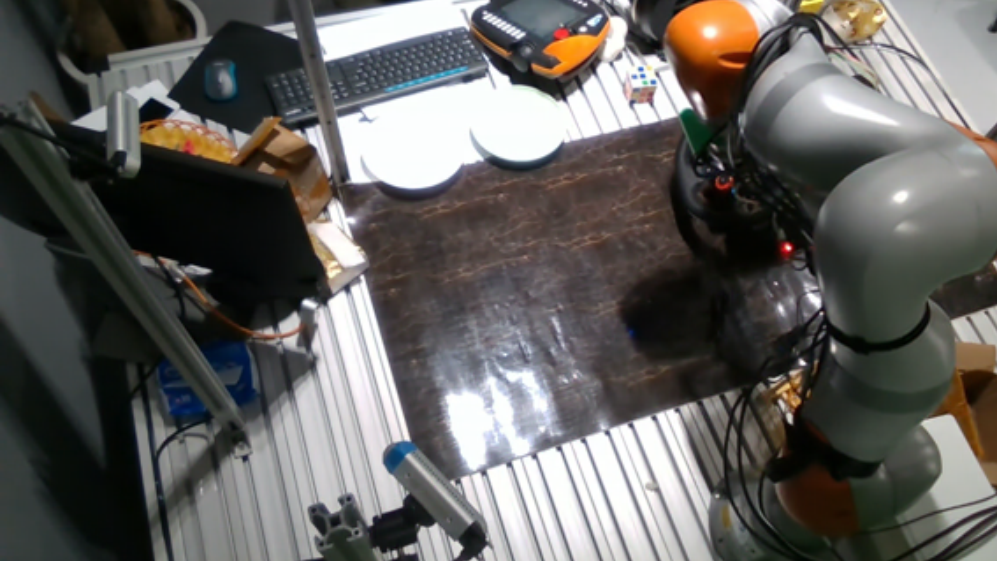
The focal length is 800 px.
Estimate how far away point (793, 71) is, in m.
0.896
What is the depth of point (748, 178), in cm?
126.7
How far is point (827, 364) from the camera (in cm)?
92.1
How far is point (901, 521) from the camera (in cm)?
97.1
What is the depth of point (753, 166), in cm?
124.3
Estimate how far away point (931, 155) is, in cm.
76.3
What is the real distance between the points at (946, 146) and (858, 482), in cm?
39.2
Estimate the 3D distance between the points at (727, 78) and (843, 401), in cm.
42.9
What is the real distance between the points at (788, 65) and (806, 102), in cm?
6.6
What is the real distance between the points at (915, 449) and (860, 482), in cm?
11.8
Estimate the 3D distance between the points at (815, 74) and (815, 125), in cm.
6.6
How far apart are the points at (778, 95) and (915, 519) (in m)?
0.547
